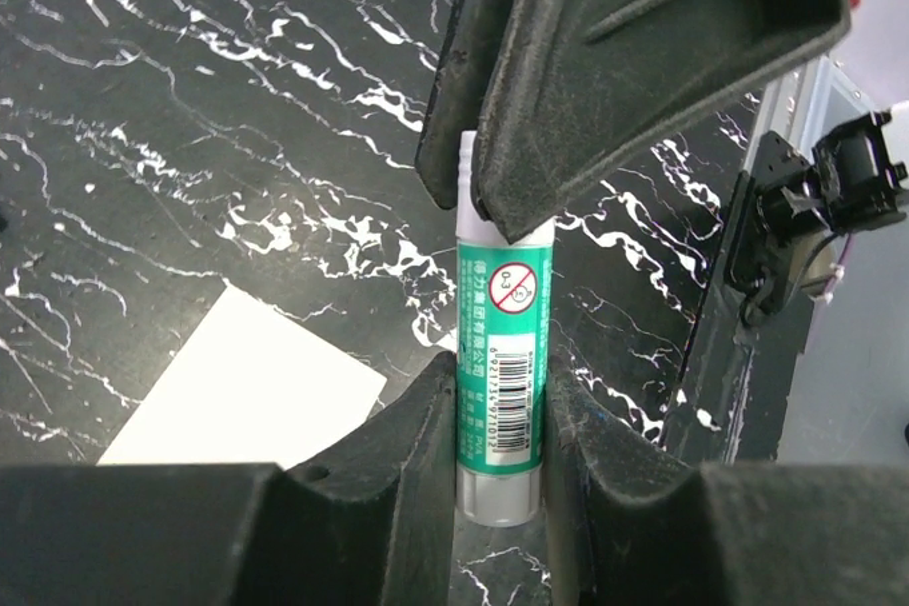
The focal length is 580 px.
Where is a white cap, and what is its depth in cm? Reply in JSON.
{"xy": [497, 499], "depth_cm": 12.4}
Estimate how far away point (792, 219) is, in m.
0.531
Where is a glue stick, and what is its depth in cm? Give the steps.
Position in the image: (501, 268)
Endpoints: (458, 329), (547, 329)
Size in the image = 547 − 458 = 89 px
Real size ≈ 1.8 cm
Distance from the camera = focal length × real size ÷ size in the image = 580 × 1.8 ÷ 89 = 11.7 cm
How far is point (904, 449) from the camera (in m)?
0.595
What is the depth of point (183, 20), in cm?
36.5
